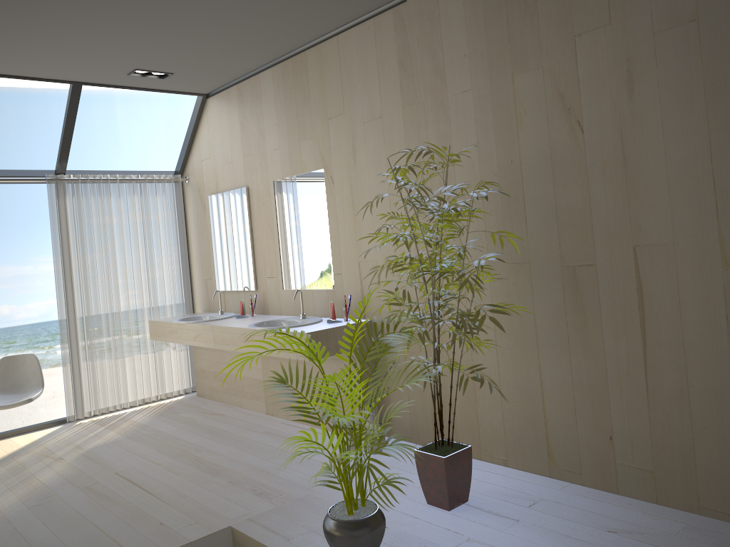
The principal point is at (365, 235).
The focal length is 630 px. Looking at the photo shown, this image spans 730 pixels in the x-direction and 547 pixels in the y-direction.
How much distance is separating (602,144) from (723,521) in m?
1.69

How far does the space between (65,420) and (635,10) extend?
5178 mm

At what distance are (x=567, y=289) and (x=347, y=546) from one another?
1568 mm

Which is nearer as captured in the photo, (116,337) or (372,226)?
(372,226)

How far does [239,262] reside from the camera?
541 centimetres

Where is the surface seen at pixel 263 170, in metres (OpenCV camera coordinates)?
(-0.82, -0.53, 5.09)

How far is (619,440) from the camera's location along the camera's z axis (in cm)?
295

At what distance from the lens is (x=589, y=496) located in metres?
2.98

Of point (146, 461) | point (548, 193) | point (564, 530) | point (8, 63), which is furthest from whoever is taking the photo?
point (8, 63)

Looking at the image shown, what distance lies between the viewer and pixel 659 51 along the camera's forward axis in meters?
2.71

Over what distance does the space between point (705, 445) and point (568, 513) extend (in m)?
0.66

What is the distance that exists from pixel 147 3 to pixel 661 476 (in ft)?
11.8

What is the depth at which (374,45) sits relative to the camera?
4.03 metres

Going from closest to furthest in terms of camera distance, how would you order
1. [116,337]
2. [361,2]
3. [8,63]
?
[361,2]
[8,63]
[116,337]

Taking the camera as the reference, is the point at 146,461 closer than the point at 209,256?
Yes

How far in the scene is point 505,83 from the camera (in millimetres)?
3308

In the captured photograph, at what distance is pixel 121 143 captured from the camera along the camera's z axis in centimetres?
1528

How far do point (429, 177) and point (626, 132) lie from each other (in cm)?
93

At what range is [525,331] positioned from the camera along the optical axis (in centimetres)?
331

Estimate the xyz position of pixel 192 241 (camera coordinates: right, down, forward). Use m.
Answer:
(-1.67, 0.06, 6.10)

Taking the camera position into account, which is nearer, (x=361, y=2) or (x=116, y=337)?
(x=361, y=2)

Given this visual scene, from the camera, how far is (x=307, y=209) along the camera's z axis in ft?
15.4

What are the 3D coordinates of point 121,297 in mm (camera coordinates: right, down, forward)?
(-2173, 551, 5632)
